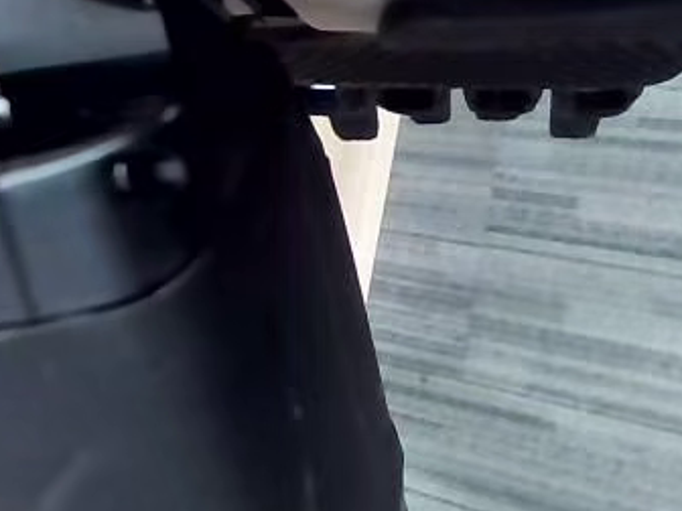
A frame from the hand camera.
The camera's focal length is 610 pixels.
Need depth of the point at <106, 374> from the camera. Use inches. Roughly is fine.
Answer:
approx. 2 inches
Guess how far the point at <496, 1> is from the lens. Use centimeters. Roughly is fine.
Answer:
approx. 5 centimeters
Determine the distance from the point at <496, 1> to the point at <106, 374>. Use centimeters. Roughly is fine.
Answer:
approx. 5 centimeters
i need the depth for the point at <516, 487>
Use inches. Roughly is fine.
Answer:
approx. 24 inches
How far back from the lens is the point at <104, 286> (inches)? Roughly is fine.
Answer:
approx. 2 inches
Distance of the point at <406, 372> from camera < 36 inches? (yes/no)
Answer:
yes
